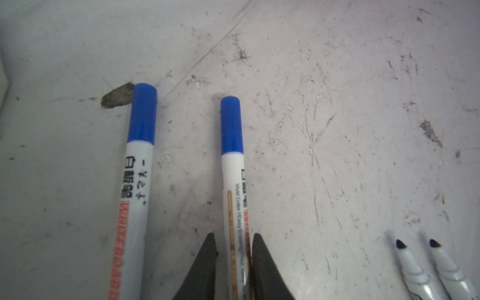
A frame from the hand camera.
What's the along-axis gap between the gripper tips and the blue cap at (x=142, y=118)?
(A) 0.105 m
(B) 0.047 m
(C) 0.032 m
(D) 0.070 m
=> (C)
how to center the jaws on the slim white pen at (x=420, y=285)? left or right, up or down, how much
(A) left by 0.118 m; up by 0.034 m
(B) left by 0.118 m; down by 0.034 m
(C) right by 0.118 m; up by 0.034 m
(D) right by 0.118 m; down by 0.034 m
=> (D)
Give the vertical distance between the gripper's pointing direction and the blue cap at (x=142, y=118) in the hand-mounted camera view.
(A) up by 0.058 m
(B) down by 0.058 m
=> (A)
What direction, left or right, puts the gripper in line with the blue cap at (x=142, y=118)?
(A) left
(B) right
=> (A)
